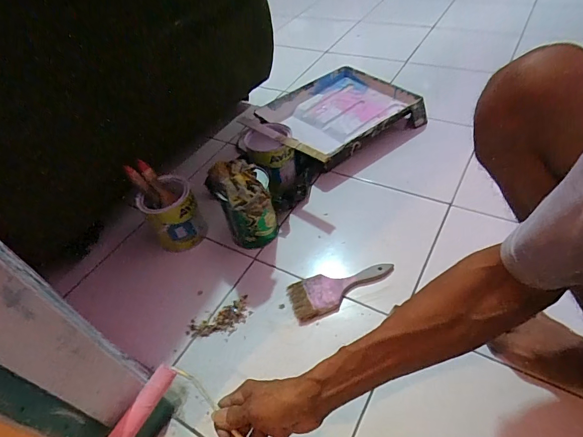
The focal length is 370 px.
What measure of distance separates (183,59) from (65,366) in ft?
2.59

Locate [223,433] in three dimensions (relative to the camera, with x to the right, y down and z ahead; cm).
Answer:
(-7.9, 24.9, 42.6)

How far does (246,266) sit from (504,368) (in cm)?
46.4

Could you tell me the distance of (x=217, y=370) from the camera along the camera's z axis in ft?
1.95

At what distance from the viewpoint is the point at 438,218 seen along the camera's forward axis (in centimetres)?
75.2

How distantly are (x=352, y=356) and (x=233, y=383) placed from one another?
10.68 inches

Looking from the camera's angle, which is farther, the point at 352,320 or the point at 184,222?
the point at 184,222

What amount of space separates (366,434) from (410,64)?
112.3cm

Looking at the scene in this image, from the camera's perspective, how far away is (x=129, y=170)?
2.304ft

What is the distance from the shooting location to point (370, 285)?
2.157 feet

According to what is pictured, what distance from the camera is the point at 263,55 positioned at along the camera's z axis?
41.12 inches

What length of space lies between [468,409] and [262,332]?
12.92 inches

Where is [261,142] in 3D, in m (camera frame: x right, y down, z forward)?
(-0.065, -0.162, 0.786)

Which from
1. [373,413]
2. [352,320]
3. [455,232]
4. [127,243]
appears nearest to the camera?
[373,413]

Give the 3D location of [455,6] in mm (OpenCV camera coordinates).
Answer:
(658, -851, 1478)

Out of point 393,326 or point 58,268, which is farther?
point 58,268

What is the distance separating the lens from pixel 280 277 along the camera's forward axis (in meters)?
0.69

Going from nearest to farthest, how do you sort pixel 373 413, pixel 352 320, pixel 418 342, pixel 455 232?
1. pixel 418 342
2. pixel 373 413
3. pixel 352 320
4. pixel 455 232

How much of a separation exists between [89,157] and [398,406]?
68.0 cm

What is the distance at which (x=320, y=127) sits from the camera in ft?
3.25

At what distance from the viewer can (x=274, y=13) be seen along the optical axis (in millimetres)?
1881

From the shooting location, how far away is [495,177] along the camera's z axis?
16.46 inches
